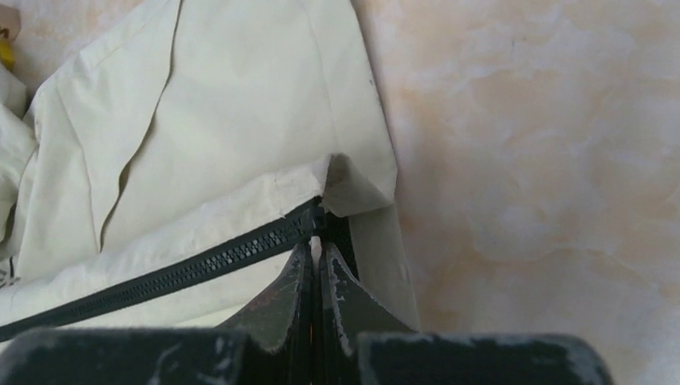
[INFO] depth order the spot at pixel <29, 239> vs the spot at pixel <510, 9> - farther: the spot at pixel <29, 239>
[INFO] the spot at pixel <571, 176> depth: 5.9 in
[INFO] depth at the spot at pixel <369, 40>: 7.9 in
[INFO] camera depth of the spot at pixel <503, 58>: 6.5 in
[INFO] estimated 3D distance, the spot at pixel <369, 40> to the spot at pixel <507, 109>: 3.1 in
